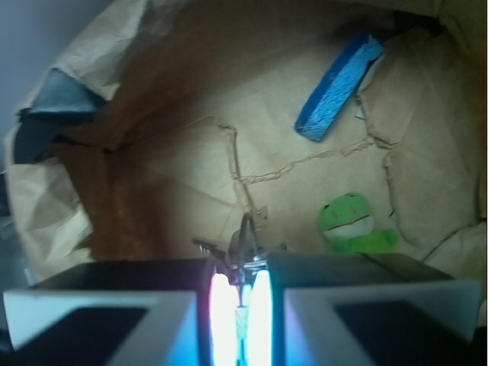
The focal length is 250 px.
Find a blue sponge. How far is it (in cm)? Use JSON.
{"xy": [340, 87], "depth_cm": 15.6}
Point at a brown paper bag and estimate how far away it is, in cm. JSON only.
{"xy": [152, 152], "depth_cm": 19.8}
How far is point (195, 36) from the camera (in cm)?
14.2
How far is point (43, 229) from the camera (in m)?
0.093
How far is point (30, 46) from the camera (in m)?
0.223
